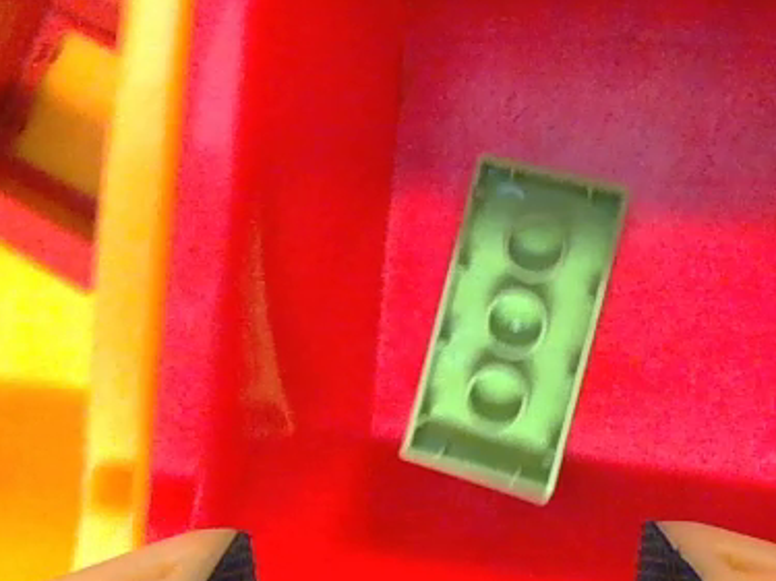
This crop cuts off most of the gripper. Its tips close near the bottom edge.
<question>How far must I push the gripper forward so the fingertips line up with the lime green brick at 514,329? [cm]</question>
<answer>Still 7.5 cm.</answer>
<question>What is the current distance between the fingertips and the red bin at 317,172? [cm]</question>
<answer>7.2 cm, roughly.</answer>
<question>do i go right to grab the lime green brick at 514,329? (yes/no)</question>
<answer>yes</answer>
